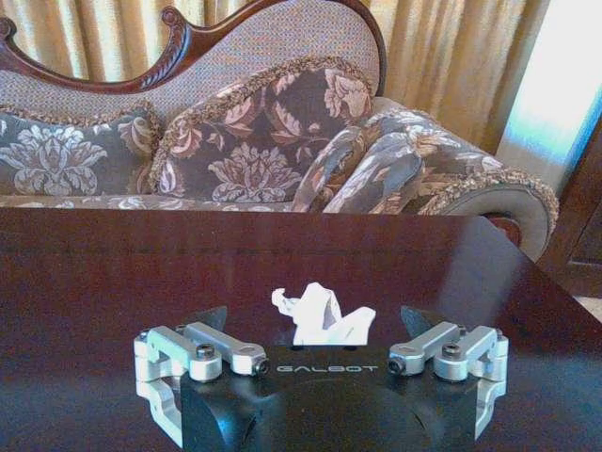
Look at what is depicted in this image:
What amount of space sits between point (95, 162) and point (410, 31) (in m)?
1.655

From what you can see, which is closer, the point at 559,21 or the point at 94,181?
the point at 94,181

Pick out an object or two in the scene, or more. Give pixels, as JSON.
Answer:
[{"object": "paper wad", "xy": [320, 315]}]

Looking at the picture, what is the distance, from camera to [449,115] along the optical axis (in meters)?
2.143

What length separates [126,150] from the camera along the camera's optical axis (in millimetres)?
1222

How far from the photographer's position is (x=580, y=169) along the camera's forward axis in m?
1.368

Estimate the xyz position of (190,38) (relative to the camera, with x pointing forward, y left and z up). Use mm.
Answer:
(1333, 389, 692)

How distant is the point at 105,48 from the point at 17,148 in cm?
85.1

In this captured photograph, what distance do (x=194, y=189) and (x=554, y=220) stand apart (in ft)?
3.344

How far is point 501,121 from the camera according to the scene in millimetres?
2147

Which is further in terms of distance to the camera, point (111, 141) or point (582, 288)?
point (582, 288)

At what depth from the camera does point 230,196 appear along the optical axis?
124.4 cm

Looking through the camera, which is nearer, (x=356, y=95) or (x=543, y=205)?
(x=543, y=205)

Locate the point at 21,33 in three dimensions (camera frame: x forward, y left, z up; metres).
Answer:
(1.667, 1.259, 0.886)

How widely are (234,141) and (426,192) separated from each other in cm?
67.0

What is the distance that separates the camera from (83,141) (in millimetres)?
1195

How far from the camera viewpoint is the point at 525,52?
198.5 cm

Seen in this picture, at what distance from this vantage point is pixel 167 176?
1.232 m
